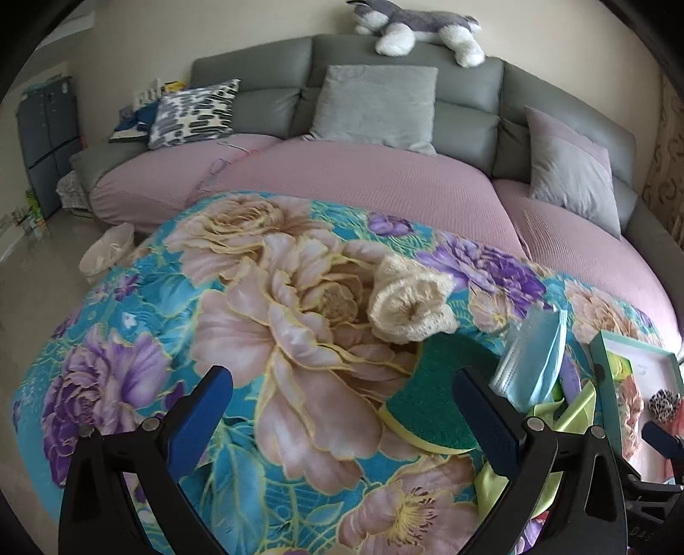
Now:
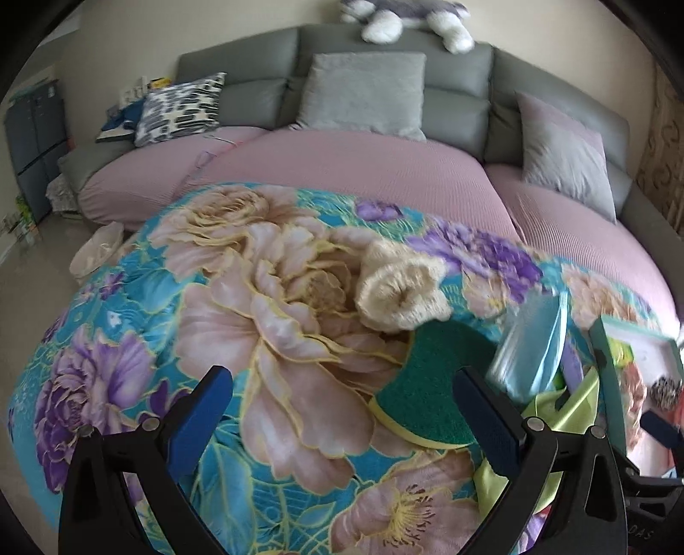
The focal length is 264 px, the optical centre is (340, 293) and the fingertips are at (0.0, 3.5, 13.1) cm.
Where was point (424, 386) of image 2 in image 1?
[431, 395]
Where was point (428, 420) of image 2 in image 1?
[434, 426]
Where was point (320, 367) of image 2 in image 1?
[333, 375]
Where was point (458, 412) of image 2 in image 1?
[462, 418]
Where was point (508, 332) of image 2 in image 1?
[510, 345]
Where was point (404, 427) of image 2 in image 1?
[411, 432]
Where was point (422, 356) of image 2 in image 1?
[429, 367]
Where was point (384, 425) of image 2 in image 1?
[392, 430]
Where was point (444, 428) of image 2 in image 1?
[448, 434]
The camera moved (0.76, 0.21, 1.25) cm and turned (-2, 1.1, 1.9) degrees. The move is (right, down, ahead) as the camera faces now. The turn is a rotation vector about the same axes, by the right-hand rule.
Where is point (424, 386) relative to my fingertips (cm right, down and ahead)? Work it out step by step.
In image 1: (431, 395)
Lens distortion: too large to triangulate
Estimated depth: about 16.1 cm
Right of the camera: about 5.6 cm
Down from the camera: about 6.2 cm
Offset = (right, down, depth) - fingertips = (5.6, 6.2, 16.1) - (0.0, 3.5, 13.1) = (5.6, 2.7, 3.0) cm
Would closing now pinch that exact spot? no
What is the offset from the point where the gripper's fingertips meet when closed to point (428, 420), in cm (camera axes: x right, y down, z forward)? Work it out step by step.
In image 1: (434, 426)
Lens distortion: too large to triangulate
Estimated depth: about 14.7 cm
Right of the camera: about 5.6 cm
Down from the camera: about 8.1 cm
Offset = (right, down, depth) - fingertips = (5.6, 8.1, 14.7) - (0.0, 3.5, 13.1) = (5.6, 4.6, 1.6) cm
Would closing now pinch that exact spot? no
